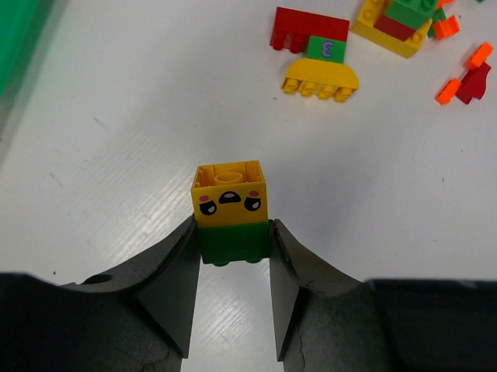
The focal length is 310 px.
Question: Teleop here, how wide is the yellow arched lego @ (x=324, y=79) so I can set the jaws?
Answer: 0.034 m

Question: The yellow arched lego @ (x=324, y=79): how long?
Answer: 0.063 m

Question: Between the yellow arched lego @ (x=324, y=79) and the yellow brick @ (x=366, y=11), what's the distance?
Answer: 0.080 m

